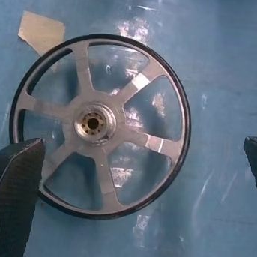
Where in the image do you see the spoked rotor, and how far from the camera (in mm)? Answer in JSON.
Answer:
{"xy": [100, 124], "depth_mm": 133}

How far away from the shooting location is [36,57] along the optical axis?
15.8cm

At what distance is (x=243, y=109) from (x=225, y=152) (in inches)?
1.16

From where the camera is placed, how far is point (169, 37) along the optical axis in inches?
6.89

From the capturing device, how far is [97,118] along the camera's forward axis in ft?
0.433

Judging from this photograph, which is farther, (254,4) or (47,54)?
(254,4)

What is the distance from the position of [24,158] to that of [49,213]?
69 mm

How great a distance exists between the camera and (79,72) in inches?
5.28

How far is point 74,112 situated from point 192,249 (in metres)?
0.096

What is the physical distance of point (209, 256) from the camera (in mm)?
159

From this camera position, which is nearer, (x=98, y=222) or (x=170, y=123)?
(x=98, y=222)

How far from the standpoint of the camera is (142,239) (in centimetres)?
15.3

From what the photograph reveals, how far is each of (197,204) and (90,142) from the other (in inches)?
2.79

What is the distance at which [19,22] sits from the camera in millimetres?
161

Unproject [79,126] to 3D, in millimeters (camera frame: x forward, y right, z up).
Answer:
(132, -22, 1)

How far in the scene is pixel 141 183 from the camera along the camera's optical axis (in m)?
0.156

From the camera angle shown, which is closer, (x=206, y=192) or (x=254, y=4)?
(x=206, y=192)

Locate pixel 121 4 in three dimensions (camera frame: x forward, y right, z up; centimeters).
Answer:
(17.4, -0.4, 7.5)
